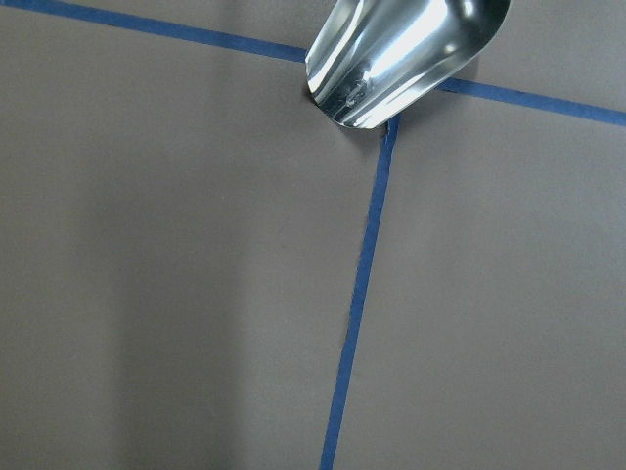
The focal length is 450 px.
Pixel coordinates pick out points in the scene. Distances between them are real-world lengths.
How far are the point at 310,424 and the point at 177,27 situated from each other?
0.31m

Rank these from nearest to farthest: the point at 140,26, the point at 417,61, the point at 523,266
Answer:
the point at 417,61 < the point at 140,26 < the point at 523,266

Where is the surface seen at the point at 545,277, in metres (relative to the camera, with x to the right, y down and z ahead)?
(0.178, 0.034, 0.348)

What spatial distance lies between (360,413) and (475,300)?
12.6 cm

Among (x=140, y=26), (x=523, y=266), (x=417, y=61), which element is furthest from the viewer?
(x=523, y=266)

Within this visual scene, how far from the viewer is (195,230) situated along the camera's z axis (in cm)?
33.8

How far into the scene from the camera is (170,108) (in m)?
0.33

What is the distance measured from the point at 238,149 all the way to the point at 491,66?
0.20m

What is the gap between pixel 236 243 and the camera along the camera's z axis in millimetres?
339

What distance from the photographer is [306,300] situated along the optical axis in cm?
34.5

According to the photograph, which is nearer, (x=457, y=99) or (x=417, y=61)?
(x=417, y=61)

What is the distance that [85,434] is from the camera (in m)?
0.35

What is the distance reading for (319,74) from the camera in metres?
0.32

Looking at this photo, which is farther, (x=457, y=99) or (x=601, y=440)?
(x=601, y=440)

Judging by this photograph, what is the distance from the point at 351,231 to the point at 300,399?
136 mm

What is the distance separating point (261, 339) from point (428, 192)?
0.17 metres

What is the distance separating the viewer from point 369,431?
0.35m

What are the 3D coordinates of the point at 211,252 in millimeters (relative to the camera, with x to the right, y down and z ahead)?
(-77, 14, 339)

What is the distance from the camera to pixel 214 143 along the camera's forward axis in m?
0.33

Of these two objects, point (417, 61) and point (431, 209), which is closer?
point (417, 61)

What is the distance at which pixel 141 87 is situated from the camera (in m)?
0.33

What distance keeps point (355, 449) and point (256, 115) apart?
10.56 inches

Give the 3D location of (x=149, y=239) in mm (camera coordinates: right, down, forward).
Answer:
(-123, 4, 337)
